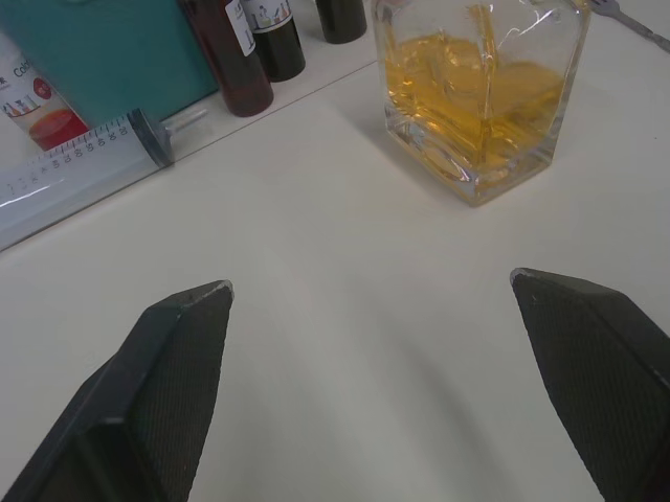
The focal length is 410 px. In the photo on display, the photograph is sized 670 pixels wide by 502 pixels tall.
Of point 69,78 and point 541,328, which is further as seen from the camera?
point 69,78

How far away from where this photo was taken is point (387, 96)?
9.78 inches

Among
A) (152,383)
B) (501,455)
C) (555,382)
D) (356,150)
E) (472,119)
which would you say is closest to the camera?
(152,383)

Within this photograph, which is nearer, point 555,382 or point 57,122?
point 555,382

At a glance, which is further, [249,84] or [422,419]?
[249,84]

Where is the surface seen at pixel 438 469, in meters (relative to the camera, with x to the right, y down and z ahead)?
(0.037, 0.078, 0.146)

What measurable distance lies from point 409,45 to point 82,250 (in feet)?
0.793

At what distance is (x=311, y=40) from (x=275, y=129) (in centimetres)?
12.3

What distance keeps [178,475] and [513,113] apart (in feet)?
0.636

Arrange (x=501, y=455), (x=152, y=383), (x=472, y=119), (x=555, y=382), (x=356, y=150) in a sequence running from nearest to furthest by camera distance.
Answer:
(x=152, y=383), (x=555, y=382), (x=501, y=455), (x=472, y=119), (x=356, y=150)

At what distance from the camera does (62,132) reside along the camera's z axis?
0.323 metres

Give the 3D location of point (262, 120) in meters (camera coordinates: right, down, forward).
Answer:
(-0.056, -0.099, 0.320)

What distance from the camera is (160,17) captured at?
0.275 m

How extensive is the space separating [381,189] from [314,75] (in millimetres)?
152

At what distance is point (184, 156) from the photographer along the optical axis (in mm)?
313

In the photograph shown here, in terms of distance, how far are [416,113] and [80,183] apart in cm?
22.2

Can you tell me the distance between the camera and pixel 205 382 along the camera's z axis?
0.080 meters

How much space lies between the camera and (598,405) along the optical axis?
69mm

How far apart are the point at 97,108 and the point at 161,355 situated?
30.8 centimetres

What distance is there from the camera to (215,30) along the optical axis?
0.265 m

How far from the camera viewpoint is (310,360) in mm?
184

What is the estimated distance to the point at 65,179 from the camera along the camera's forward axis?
27.2 centimetres

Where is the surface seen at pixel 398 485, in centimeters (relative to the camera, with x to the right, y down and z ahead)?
(2.3, 8.4, 14.6)
